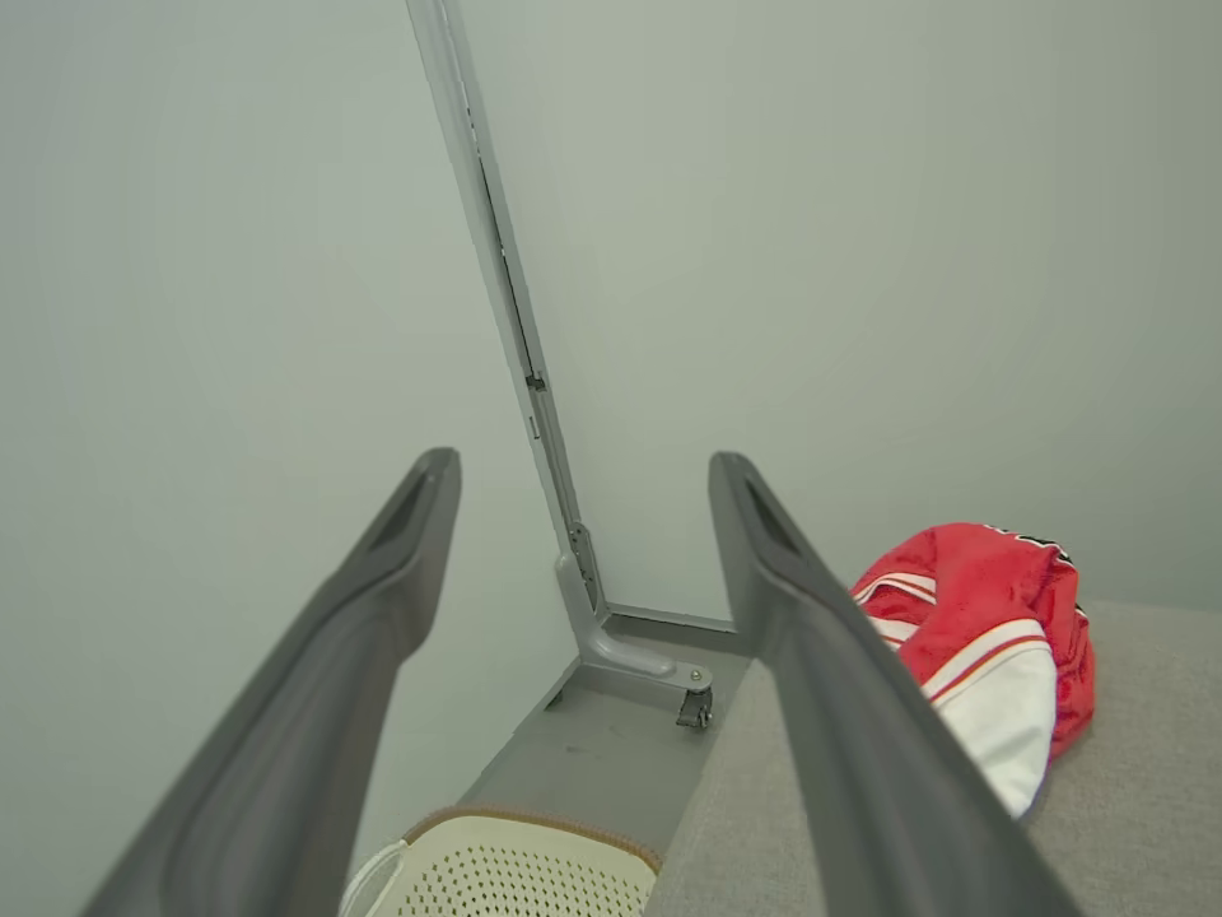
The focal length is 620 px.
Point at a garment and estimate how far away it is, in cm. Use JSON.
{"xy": [988, 610], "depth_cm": 34.7}
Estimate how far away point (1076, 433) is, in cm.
63.1
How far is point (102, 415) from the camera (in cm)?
47.8
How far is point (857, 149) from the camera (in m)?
0.641
